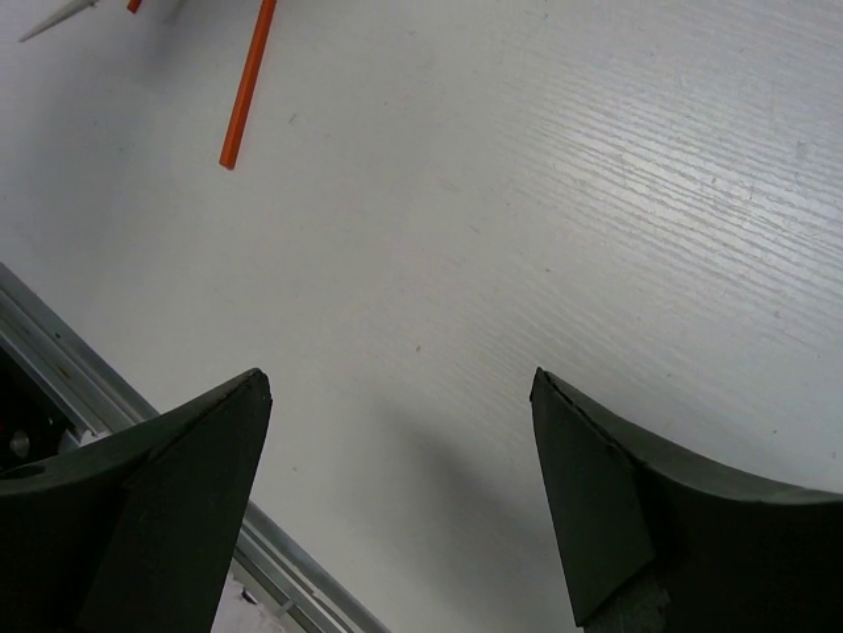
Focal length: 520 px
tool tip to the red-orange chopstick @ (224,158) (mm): 212
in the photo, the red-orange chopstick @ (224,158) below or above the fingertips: above
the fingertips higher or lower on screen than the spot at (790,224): lower
